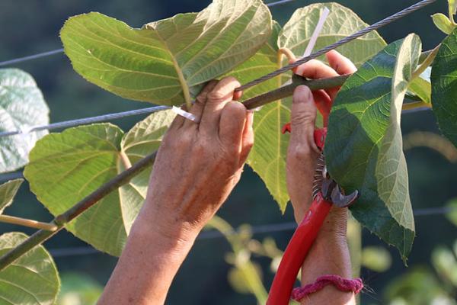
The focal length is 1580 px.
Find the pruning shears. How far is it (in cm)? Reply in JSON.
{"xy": [309, 221], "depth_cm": 153.1}
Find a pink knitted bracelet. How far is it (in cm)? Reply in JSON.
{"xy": [327, 281], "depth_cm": 152.5}
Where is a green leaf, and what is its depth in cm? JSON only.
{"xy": [376, 142], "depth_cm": 136.5}
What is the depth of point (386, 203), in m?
1.319
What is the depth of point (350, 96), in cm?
137.3
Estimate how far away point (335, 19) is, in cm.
176.6
